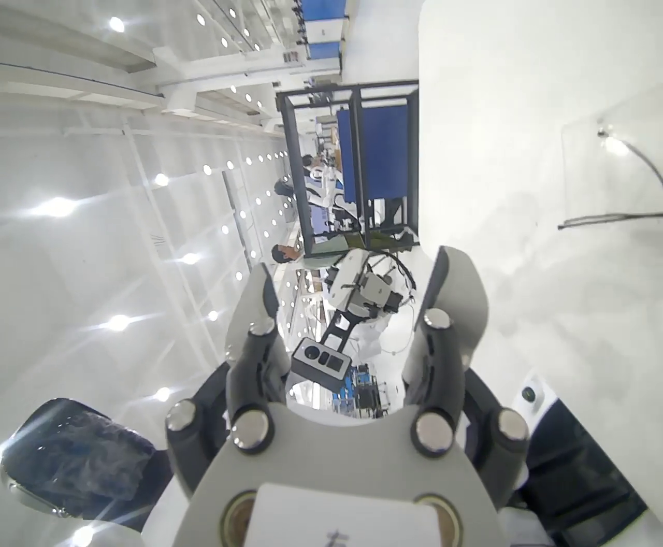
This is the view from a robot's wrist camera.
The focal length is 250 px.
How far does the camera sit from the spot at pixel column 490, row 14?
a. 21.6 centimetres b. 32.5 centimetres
b. 32.5 centimetres

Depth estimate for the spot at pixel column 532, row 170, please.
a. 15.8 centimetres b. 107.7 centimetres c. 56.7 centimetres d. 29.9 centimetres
d. 29.9 centimetres

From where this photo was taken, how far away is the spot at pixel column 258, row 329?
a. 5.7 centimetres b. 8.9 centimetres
b. 8.9 centimetres

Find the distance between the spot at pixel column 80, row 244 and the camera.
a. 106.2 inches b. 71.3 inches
a. 106.2 inches

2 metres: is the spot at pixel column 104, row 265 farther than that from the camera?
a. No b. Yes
b. Yes

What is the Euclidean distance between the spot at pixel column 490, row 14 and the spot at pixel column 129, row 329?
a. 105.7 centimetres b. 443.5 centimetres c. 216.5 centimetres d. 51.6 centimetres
b. 443.5 centimetres

